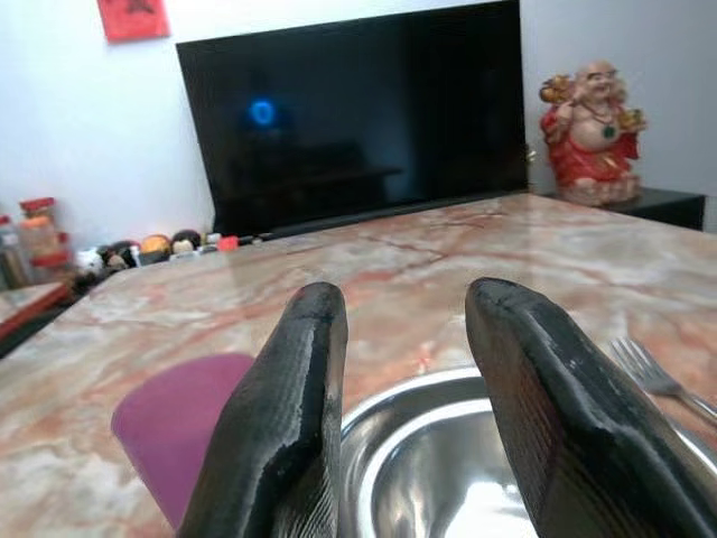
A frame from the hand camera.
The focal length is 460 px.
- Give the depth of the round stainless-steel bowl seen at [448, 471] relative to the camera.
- 21.9 centimetres
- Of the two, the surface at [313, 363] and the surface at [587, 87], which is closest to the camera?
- The surface at [313, 363]
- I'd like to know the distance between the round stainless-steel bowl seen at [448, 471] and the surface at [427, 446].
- 1.5 centimetres
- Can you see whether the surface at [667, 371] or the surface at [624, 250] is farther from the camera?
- The surface at [624, 250]
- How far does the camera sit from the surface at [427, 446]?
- 22.6 centimetres
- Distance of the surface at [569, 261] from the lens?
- 55.1 centimetres
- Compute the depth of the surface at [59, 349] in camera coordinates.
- 55.6 centimetres
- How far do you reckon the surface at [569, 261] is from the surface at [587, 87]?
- 117.6 centimetres
